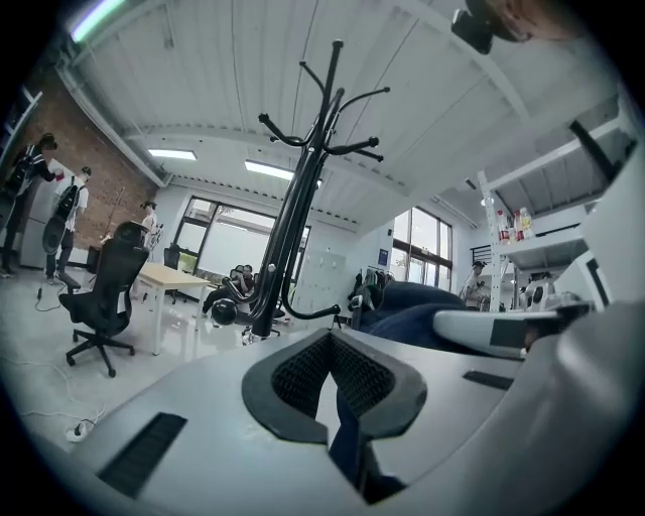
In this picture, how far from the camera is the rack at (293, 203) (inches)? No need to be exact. Approx. 10 inches
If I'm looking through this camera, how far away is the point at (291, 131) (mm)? Approx. 1641 millimeters
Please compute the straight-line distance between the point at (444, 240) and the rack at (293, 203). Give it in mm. Approx. 6628 millimeters
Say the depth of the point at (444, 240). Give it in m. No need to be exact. Approx. 4.92 meters
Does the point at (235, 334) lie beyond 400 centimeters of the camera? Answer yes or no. No
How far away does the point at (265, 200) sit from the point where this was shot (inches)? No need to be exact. Approx. 139 inches
